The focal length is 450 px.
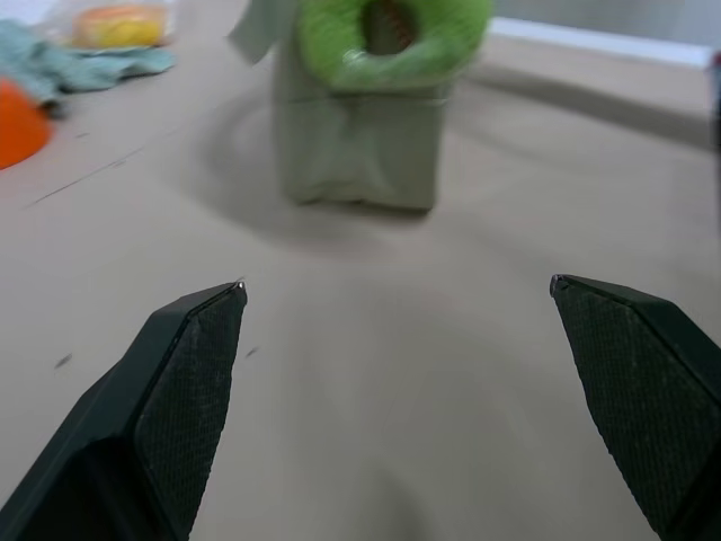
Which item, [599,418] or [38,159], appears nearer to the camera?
[599,418]

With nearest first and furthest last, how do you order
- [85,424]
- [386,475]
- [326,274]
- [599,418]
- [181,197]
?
[85,424]
[599,418]
[386,475]
[326,274]
[181,197]

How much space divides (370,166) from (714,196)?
0.22 metres

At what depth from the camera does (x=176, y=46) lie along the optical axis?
50.1 centimetres

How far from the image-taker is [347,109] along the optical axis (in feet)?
0.74

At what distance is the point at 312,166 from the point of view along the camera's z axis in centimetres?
24.8

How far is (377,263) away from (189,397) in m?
0.17

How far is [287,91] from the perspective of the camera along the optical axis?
222 millimetres

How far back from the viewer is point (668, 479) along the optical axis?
0.07 metres

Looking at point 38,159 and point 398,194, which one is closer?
point 398,194

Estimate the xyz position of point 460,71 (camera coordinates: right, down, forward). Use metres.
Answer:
(0.045, -0.090, 0.199)

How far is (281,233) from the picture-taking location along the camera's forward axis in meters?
0.25

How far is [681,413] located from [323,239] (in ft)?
0.65

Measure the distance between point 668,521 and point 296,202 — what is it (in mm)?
239

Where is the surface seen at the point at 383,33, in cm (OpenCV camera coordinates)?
(1.0, -10.8, 20.0)

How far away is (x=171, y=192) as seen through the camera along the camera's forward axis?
0.28 meters

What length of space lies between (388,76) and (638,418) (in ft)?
0.56

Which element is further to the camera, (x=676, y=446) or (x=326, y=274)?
(x=326, y=274)

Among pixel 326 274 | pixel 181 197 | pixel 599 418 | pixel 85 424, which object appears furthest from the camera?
pixel 181 197

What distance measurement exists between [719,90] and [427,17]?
1.300 ft

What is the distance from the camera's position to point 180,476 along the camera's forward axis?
66mm

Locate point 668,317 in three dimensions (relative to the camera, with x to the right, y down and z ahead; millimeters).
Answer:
(50, 8, 72)

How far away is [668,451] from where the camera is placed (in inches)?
2.55
